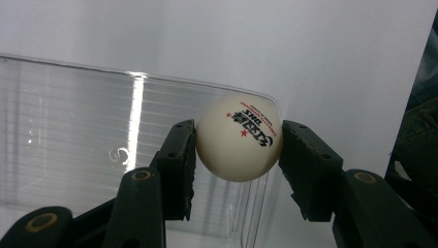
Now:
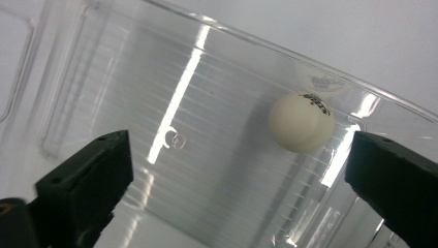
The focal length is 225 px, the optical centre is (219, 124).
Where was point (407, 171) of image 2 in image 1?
on the gripper
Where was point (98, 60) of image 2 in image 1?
[25, 107]
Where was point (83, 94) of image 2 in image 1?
[22, 140]
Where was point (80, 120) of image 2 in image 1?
[27, 164]
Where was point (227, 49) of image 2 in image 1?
[136, 68]
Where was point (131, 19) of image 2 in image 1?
[43, 63]
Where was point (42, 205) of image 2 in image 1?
on the gripper
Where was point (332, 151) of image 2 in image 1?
hidden
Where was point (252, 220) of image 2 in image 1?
[201, 198]
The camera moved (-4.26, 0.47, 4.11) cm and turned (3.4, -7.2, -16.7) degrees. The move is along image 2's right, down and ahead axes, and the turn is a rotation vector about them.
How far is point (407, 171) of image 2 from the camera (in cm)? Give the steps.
Match in image 1: it moves with the camera, so can't triangulate
Estimated depth ≈ 6.7 cm
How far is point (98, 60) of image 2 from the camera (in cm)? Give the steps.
Match in image 1: (25, 107)
Lens distortion: small
Corrected for the turn = (25, 107) rotated by (-3.4, 7.2, 16.7) degrees = (80, 75)
Parallax in x = 80 − 98 = -18 px
Pixels from centre = 80 − 219 = -139 px
Depth = (focal length × move right − pixels from centre × move ahead) ÷ parallax = (225 × (-4.26) − (-139) × 4.11) ÷ (-18) = (-958.5 − (-571.29)) ÷ (-18) = -387.21 ÷ (-18) = 21.5 cm
